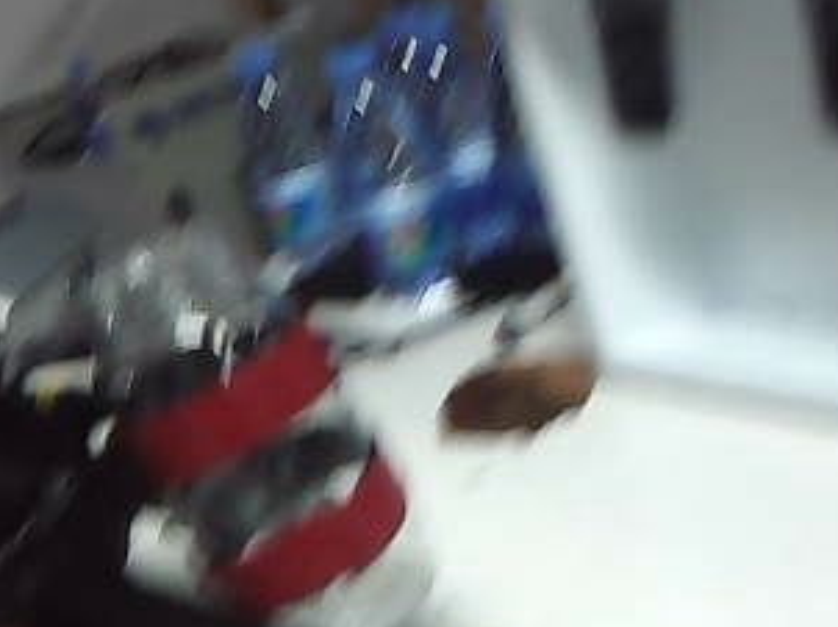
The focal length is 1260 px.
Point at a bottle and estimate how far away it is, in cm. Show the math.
Pixel: (284, 142)
Opposite edges: (271, 40), (297, 255)
Apparent size = sqrt((297 - 271)**2 + (255 - 40)**2) = 217 px
Physical size ~ 15.3 cm
Distance from the camera = focal length * physical size / apparent size = 1260 * 15.3 / 217 = 88.8 cm
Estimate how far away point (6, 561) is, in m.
0.345
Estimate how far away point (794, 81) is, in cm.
48.3
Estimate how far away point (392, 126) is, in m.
0.767
